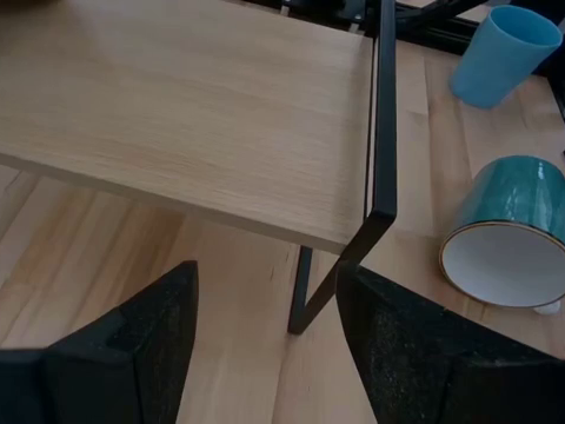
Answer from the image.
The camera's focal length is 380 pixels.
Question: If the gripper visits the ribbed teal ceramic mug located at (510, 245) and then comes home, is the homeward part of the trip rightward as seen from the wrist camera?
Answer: no

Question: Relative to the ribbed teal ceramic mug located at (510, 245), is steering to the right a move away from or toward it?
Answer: toward

